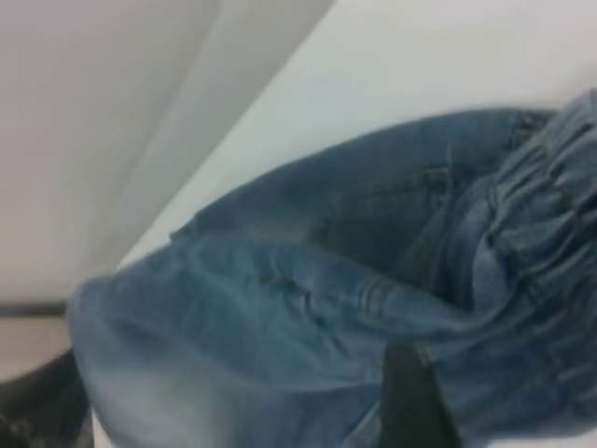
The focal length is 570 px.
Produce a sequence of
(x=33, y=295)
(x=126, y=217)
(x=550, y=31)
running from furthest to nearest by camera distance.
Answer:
(x=33, y=295) > (x=126, y=217) > (x=550, y=31)

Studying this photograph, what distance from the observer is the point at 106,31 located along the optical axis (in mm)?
427

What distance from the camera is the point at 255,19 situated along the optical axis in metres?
0.42

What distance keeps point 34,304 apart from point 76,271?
19.0 centimetres

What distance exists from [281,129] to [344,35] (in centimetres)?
9.1

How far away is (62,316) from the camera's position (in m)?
1.10

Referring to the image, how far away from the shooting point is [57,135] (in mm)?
562

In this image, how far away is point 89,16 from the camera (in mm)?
411

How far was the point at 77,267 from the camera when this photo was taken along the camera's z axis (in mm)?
941

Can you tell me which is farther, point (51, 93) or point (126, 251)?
point (126, 251)

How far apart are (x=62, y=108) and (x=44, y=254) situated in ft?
1.35

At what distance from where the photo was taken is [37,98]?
50.1cm

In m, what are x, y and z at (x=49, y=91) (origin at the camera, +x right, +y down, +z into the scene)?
(-0.210, -0.119, 0.493)

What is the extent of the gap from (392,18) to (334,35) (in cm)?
5.3

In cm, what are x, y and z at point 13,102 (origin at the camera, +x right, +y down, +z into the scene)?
(-24.4, -11.1, 50.0)

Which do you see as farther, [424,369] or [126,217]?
[126,217]

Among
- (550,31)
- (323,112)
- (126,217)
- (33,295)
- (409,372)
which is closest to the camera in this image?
(409,372)

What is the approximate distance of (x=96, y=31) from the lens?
42.6 centimetres

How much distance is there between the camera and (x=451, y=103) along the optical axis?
11.10 inches

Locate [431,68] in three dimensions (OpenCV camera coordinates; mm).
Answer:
(71, -82, 293)

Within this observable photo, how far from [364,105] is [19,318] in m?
0.93

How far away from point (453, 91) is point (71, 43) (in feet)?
0.99

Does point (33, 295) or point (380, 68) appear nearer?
point (380, 68)
